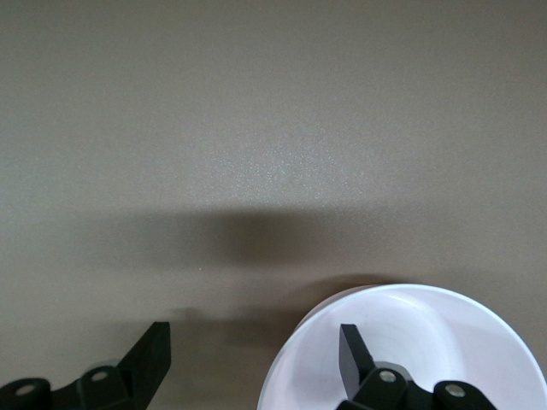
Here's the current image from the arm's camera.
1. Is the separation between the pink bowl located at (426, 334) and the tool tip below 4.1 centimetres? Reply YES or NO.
NO
